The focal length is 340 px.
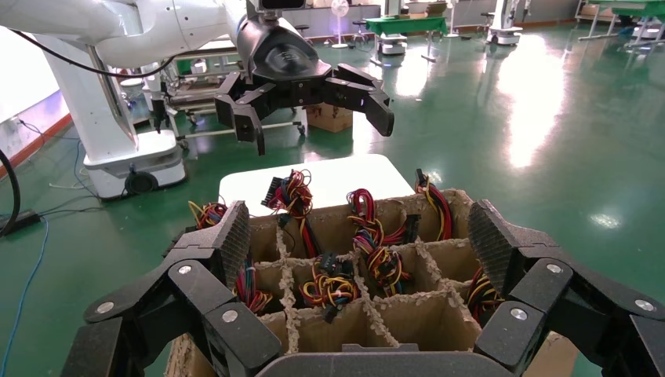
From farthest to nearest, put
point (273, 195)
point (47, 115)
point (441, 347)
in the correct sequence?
point (47, 115)
point (273, 195)
point (441, 347)

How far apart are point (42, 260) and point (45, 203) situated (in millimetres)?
674

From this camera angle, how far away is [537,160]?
261.9 cm

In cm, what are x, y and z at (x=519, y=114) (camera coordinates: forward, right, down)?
(341.6, 185.4, -78.4)

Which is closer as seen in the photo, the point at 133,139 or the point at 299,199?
the point at 299,199

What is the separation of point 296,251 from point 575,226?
2062 millimetres

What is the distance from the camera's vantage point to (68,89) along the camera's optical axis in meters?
1.890

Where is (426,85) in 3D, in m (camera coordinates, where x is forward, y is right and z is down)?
(4.285, 1.145, -1.344)

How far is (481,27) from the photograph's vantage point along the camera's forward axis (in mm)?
6847

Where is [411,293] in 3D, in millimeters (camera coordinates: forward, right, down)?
(462, 103, 136)

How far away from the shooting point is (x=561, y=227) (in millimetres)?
1961

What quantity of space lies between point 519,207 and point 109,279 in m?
2.357

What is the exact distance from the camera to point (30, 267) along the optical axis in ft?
5.890

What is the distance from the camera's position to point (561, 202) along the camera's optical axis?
2.163 m

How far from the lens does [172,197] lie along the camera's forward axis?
7.585ft

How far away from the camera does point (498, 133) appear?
303.0cm

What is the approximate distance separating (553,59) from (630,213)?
4.169 m

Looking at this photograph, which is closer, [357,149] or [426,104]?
[357,149]

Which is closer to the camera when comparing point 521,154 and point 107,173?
point 107,173

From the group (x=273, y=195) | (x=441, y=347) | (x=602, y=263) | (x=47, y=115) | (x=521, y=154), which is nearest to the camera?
(x=441, y=347)

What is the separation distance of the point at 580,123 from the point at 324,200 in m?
3.274

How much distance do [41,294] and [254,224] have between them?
1.798 metres

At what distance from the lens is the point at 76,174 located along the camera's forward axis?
2.611 metres
